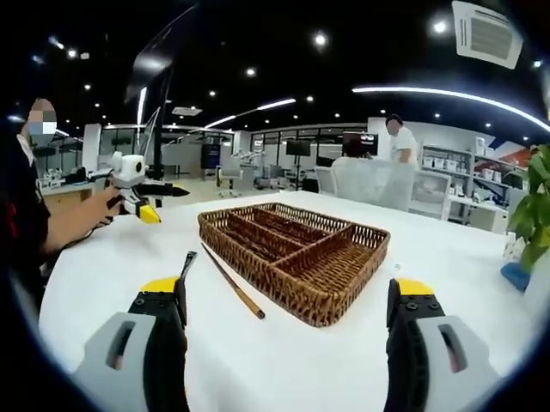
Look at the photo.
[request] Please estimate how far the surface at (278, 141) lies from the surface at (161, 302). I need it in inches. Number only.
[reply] 235.5
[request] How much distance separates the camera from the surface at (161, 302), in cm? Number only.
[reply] 6.8
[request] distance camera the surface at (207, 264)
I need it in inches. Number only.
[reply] 11.2
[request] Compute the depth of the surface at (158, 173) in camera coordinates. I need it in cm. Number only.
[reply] 71.5
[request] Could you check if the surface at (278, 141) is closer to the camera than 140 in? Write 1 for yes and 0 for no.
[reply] 0
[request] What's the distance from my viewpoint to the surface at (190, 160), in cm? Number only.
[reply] 509.9
